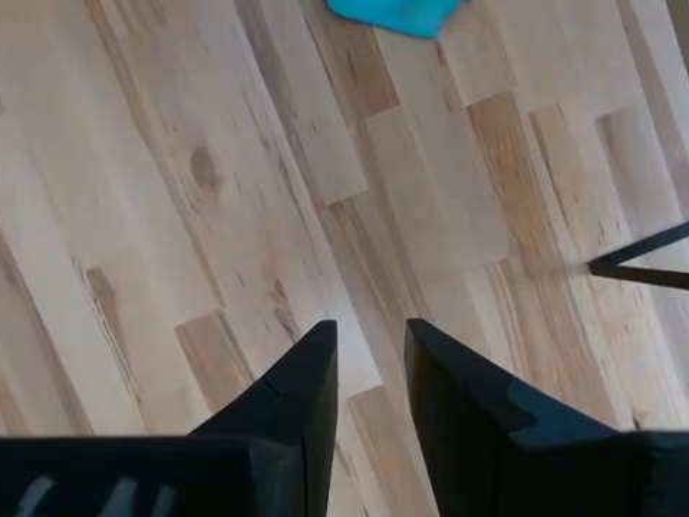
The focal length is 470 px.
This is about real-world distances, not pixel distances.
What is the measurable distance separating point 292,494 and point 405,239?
1.023 feet

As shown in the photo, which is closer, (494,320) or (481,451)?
(481,451)

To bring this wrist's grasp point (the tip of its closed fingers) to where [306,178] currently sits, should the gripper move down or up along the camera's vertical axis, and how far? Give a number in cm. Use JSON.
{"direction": "up", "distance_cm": 7.8}

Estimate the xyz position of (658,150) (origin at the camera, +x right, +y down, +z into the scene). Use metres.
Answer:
(0.242, -0.084, 0.364)

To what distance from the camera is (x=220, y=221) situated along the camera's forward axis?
34.3 centimetres

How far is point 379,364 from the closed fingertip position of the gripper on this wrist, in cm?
26.0

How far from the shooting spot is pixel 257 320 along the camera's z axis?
35.1 centimetres

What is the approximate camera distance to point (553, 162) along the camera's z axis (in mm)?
358

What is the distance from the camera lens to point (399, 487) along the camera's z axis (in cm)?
37.0

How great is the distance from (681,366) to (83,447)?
458 mm

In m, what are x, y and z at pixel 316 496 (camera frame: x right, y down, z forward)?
(-0.004, 0.036, 0.069)

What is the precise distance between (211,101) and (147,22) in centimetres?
7.2

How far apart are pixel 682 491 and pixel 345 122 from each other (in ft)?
1.087

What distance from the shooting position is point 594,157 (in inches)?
14.19

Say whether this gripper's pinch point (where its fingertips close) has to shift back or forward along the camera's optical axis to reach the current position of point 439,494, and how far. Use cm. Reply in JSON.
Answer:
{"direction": "back", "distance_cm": 2.7}

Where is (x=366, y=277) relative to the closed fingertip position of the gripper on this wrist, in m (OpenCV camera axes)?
(0.009, -0.004, 0.245)

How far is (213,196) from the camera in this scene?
13.45 inches

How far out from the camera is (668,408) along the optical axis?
38.2 cm

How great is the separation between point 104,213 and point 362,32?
0.760 feet

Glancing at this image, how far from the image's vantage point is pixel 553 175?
0.359m

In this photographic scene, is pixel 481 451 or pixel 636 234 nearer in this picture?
pixel 481 451

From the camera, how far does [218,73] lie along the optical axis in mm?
335

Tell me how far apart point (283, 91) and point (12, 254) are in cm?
23.4

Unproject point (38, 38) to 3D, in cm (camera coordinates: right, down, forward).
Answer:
(-22.0, -15.8, 32.4)
